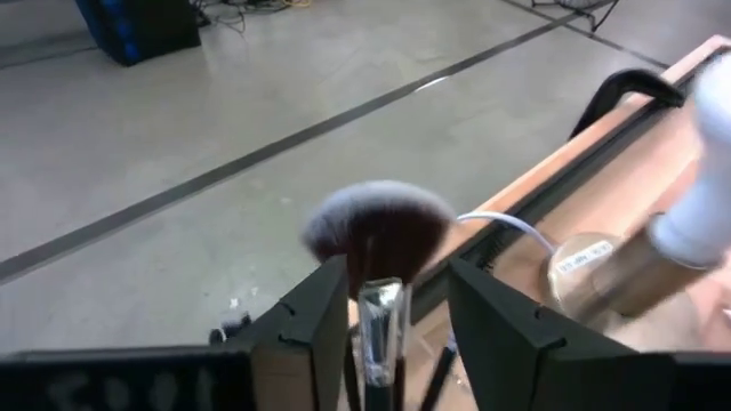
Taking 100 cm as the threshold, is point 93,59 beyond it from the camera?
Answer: yep
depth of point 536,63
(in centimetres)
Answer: roughly 215 cm
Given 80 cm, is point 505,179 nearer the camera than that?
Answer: nope
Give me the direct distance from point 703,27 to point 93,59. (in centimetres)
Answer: roughly 386 cm
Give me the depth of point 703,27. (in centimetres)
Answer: roughly 256 cm
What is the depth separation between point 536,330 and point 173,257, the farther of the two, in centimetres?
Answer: roughly 114 cm
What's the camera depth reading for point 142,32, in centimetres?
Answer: roughly 184 cm
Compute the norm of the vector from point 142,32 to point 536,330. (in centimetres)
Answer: roughly 231 cm
